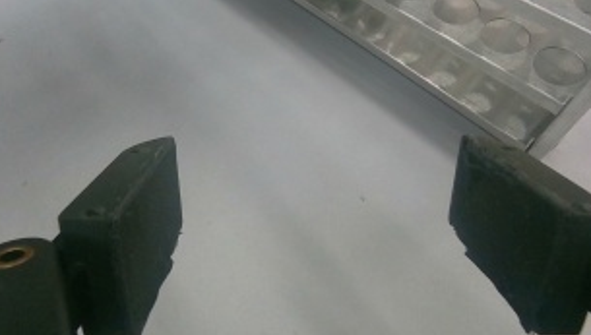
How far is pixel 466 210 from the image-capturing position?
0.097 m

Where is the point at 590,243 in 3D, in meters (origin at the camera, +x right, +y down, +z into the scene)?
(0.049, 0.013, 0.071)

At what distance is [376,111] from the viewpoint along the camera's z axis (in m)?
0.207

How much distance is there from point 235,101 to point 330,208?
0.248 ft

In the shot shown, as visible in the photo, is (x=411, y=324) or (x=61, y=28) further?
(x=61, y=28)

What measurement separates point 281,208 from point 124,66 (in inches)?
4.87

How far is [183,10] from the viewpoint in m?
0.250

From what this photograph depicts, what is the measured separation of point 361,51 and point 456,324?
5.53 inches

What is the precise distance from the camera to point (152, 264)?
0.082 meters

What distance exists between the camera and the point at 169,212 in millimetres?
93

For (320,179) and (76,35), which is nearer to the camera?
(320,179)

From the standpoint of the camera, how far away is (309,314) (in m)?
0.164

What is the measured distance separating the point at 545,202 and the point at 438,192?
0.112 m

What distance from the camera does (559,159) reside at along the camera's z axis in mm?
188

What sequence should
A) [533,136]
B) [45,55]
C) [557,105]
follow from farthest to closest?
1. [45,55]
2. [533,136]
3. [557,105]

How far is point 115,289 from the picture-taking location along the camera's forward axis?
70 mm

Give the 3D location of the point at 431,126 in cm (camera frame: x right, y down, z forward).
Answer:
(6.4, -1.9, 20.1)

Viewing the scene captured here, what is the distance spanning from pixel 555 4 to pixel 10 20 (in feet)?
0.944

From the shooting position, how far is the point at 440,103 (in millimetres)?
206

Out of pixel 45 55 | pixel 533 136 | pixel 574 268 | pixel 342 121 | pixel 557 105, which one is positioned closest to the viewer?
pixel 574 268

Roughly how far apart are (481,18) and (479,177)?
10.0 centimetres

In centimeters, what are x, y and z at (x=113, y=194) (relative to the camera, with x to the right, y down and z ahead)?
(-3.3, 0.5, 7.4)
